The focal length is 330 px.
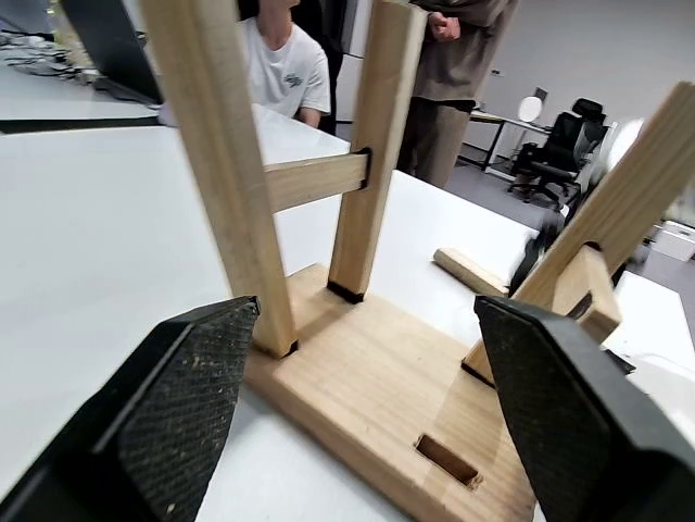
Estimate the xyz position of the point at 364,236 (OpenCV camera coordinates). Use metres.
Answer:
(0.006, -0.036, 0.262)

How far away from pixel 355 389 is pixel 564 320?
0.555 feet

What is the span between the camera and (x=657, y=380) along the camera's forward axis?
0.343 meters

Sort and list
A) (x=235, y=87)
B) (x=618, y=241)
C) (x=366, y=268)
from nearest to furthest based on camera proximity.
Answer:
(x=235, y=87), (x=618, y=241), (x=366, y=268)

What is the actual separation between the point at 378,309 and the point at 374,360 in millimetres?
60

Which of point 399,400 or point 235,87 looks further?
point 399,400

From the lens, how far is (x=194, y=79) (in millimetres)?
123

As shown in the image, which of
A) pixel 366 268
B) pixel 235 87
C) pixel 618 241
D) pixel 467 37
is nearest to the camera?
pixel 235 87

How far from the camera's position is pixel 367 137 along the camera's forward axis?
0.723ft

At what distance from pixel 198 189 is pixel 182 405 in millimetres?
124

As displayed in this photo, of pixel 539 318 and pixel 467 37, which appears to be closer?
pixel 539 318

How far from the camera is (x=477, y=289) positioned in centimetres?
39.8

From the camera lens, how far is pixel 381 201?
248 mm

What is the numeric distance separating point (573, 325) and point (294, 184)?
0.150 m

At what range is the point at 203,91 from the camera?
0.125 meters

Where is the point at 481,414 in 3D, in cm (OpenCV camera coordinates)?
(8.3, 8.8, 22.0)

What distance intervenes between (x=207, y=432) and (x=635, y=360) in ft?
1.492

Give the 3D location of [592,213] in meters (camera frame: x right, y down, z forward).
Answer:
(0.128, -0.037, 0.179)

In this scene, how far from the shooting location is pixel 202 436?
0.068 metres

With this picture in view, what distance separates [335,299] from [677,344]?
448mm

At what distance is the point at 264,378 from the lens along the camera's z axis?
209 mm

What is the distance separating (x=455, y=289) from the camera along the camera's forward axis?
1.299 ft

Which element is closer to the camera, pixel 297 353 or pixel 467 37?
pixel 297 353
